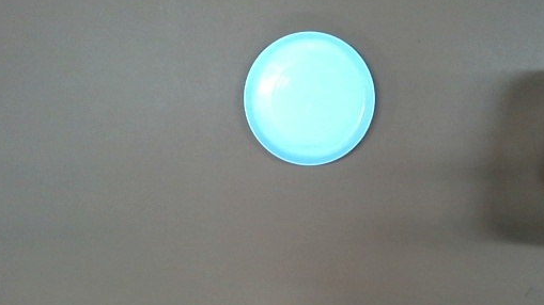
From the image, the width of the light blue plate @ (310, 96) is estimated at 0.185 m.
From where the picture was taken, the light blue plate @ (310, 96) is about 0.594 m away.
